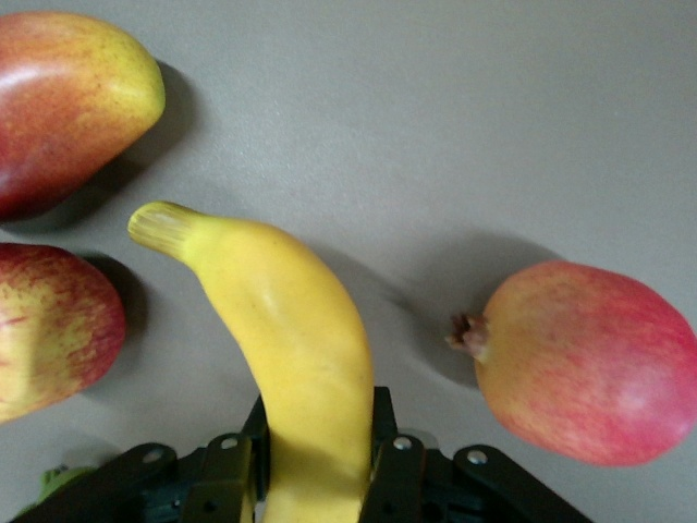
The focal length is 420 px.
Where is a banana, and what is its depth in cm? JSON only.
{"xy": [295, 328], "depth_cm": 12.1}
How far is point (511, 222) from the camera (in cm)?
19.6
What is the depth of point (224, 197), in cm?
19.9
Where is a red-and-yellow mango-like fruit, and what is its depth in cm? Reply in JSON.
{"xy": [65, 98], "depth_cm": 15.2}
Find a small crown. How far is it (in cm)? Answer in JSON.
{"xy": [469, 335], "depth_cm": 15.9}
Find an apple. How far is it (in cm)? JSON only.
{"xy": [49, 332], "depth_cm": 15.3}
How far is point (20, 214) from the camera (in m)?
0.172
